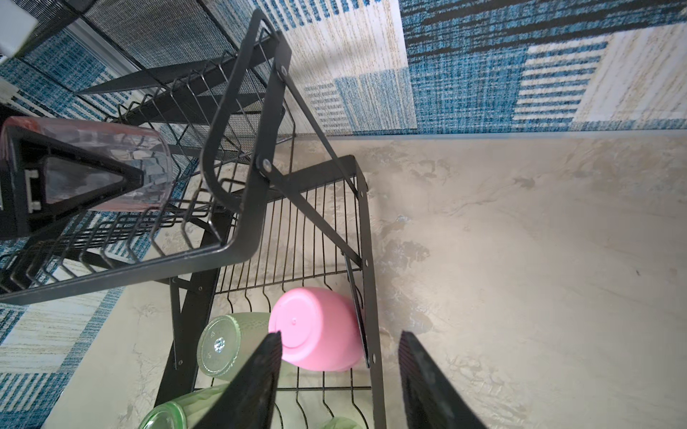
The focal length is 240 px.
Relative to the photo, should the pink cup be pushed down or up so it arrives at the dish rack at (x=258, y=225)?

Up

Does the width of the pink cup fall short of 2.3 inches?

No

